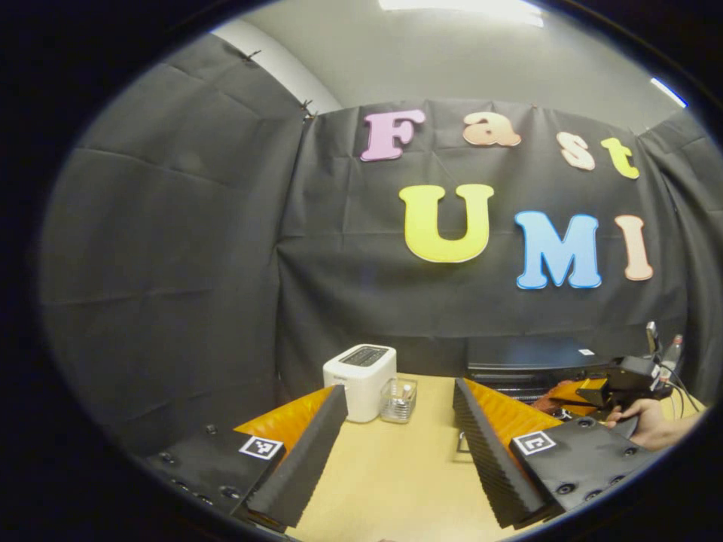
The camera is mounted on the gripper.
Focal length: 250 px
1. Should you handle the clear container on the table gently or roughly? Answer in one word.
Gently
2. How far into the scene is the white boxy toaster at <360, 370>, counting from the camera? No need to be exact.
50 centimeters
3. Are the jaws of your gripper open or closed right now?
Open
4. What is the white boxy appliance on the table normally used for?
It is normally used for toasting slices of bread.
